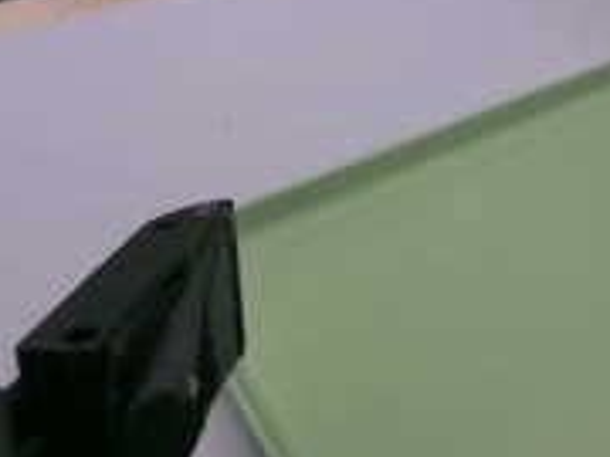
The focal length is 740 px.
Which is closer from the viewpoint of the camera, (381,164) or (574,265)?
(574,265)

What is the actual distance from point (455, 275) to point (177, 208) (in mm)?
113

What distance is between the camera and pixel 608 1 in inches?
15.96

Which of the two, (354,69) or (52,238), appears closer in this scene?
(52,238)

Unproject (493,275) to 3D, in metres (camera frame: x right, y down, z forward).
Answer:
(0.065, 0.017, 0.249)

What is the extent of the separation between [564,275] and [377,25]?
0.696 ft

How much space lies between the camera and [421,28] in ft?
1.300

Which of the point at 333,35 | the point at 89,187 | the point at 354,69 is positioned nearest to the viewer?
the point at 89,187

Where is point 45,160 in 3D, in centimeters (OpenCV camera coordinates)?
(-10.6, -2.9, 33.1)

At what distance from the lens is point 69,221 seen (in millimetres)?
298

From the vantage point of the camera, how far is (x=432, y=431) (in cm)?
20.6

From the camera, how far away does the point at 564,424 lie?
0.662ft

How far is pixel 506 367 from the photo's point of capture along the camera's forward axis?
0.219 meters

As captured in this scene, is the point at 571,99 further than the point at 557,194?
Yes

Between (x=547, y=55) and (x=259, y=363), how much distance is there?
0.755 ft

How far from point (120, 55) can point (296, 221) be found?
6.83 inches

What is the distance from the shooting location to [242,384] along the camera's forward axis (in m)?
0.227

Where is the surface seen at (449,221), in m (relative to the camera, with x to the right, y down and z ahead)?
(0.054, -0.002, 0.272)

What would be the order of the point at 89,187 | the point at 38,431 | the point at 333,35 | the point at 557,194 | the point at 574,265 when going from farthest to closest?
the point at 333,35, the point at 89,187, the point at 557,194, the point at 574,265, the point at 38,431

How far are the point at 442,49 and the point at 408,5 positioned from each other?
58 mm

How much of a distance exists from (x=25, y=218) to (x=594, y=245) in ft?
0.702

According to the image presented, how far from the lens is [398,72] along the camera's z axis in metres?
0.362

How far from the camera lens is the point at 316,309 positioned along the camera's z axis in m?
0.247
